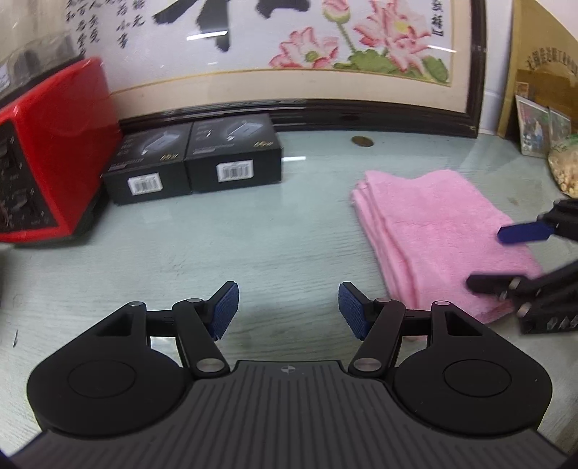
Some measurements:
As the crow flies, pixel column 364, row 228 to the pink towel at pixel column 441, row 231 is 7.9 cm.
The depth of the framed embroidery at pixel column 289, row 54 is 34.5 cm.
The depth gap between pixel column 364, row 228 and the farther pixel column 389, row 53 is 10.4 cm.
